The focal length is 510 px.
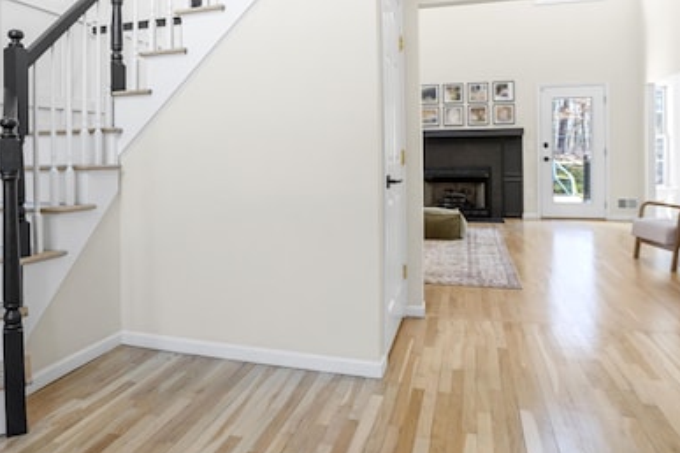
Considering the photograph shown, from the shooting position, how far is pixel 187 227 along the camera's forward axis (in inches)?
109

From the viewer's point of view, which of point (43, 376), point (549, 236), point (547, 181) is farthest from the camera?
point (547, 181)

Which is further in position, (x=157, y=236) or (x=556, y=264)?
(x=556, y=264)

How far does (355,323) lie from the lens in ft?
8.56

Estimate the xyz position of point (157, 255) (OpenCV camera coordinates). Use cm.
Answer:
(-103, 16, 281)

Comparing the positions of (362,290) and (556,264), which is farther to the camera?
(556,264)

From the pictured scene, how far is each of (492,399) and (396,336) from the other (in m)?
0.86

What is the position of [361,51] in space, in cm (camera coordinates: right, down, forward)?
(9, -84, 243)

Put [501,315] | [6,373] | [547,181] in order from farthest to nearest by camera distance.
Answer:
[547,181] > [501,315] > [6,373]

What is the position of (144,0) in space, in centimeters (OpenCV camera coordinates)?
(-158, -183, 385)

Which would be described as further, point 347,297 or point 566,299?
point 566,299

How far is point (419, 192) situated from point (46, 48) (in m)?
2.47

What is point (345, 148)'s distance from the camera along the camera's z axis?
8.26 feet

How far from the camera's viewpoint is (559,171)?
31.0ft

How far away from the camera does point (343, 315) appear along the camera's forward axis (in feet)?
8.59

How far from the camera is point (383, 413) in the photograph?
2.28 m

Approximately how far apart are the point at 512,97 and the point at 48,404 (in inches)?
351

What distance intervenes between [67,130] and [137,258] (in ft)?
2.69

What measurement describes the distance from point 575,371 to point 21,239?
107 inches

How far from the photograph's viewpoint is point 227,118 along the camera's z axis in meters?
2.63

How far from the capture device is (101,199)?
2627mm

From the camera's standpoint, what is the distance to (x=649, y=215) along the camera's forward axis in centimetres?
853

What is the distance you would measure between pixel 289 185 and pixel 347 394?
3.34ft
